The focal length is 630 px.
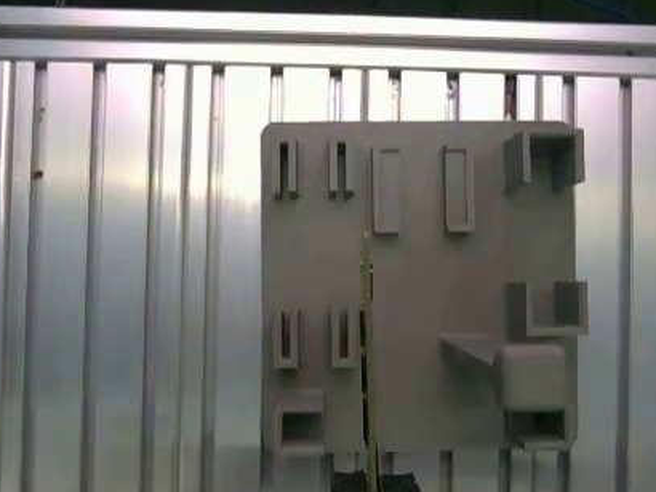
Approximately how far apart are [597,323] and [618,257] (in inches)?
1.84

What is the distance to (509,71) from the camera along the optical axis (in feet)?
1.421

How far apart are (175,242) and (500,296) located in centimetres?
21.8

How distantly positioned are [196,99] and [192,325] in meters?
0.151

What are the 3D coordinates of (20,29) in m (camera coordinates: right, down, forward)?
(-0.208, -0.146, 0.429)

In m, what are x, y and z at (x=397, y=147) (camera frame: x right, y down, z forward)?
(0.045, -0.063, 0.409)

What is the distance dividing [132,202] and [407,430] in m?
0.237

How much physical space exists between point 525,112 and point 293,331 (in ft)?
0.706

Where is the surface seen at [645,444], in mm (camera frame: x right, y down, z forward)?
(214, 134, 419)

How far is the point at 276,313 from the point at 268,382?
0.052 metres

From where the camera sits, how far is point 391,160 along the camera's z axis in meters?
0.410

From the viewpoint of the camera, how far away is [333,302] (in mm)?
414

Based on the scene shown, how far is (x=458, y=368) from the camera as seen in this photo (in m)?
0.414

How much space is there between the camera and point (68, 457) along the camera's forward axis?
41.6cm

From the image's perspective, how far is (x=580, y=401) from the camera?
42.0 centimetres

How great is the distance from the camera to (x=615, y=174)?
1.405 ft

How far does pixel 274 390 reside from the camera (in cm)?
41.3

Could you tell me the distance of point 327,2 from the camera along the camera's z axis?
4.199 feet
